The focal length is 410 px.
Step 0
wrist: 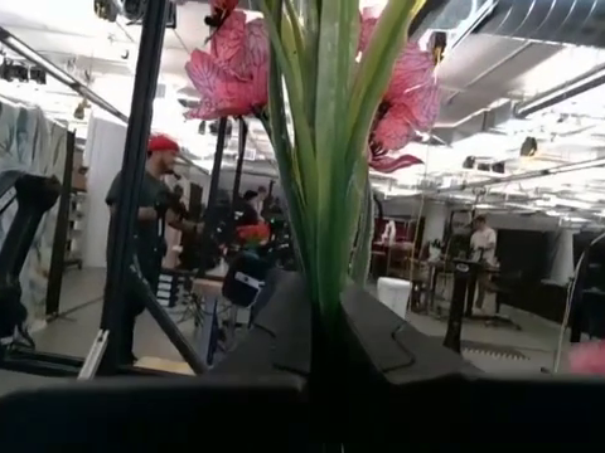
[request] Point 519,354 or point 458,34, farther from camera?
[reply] Comparing point 458,34 and point 519,354, the more distant object is point 519,354.
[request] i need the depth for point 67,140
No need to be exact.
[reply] The camera is separated from point 67,140 by 11 ft.
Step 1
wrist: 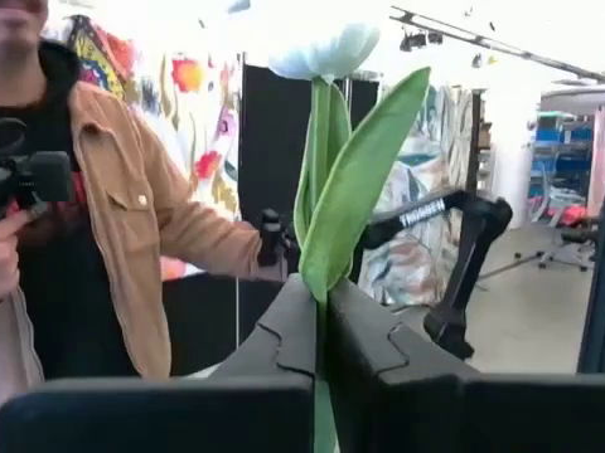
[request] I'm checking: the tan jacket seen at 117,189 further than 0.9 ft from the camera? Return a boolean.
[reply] True
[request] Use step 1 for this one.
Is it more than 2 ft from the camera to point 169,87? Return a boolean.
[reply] True
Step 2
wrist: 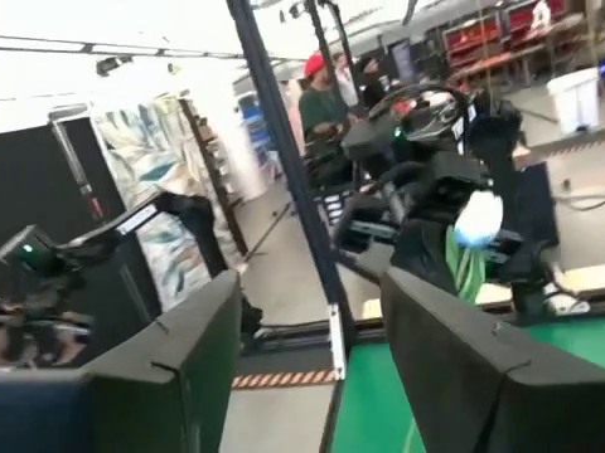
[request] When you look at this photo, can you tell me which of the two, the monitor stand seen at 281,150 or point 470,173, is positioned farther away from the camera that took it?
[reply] Out of the monitor stand seen at 281,150 and point 470,173, the one further from the camera is the monitor stand seen at 281,150.
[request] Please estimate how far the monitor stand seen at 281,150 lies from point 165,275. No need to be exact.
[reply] The distance from the monitor stand seen at 281,150 to point 165,275 is 8 ft.
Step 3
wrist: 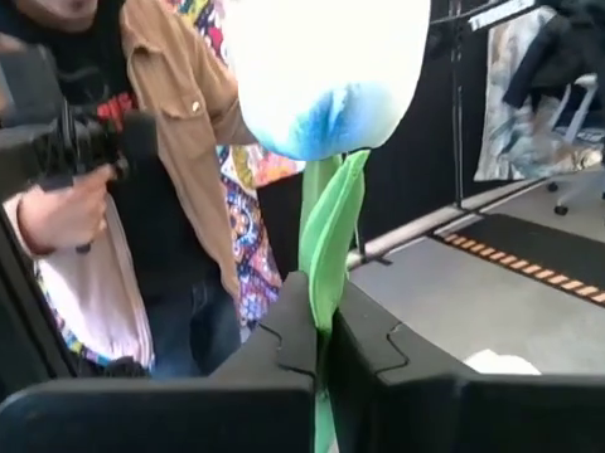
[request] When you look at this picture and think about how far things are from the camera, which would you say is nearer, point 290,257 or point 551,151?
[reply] In this photo, of point 290,257 and point 551,151, the one closer to the camera is point 290,257.
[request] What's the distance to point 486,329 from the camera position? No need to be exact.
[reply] The camera's distance to point 486,329 comes out to 6 ft.
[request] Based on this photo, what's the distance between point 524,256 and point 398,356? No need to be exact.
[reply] The Euclidean distance from point 524,256 to point 398,356 measures 8 ft.
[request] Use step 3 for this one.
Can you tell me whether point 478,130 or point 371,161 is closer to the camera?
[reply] Out of point 478,130 and point 371,161, closest to the camera is point 371,161.
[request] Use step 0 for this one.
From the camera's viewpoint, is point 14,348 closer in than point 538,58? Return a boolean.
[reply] True
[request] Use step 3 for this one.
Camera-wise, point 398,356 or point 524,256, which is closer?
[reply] Comparing how far point 398,356 and point 524,256 are from the camera, the nearer is point 398,356.
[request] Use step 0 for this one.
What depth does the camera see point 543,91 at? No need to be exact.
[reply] Point 543,91 sits 14 ft from the camera.
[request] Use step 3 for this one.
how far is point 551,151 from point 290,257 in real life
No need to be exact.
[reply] The distance of point 290,257 from point 551,151 is about 7 ft.
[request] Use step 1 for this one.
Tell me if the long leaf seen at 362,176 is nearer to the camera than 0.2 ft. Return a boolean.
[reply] False
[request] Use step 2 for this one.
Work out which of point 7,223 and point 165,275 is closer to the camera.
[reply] Of point 7,223 and point 165,275, nearest the camera position is point 7,223.
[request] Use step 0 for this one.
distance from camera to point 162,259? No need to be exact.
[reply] Judging by eye, point 162,259 is 7 ft from the camera.
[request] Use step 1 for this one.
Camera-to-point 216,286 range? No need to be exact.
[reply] The estimated depth of point 216,286 from the camera is 7 ft.
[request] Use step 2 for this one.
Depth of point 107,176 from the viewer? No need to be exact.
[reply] The distance between the lens and point 107,176 is 9 ft.
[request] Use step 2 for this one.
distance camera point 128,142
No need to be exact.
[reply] Point 128,142 has a depth from the camera of 10 ft.
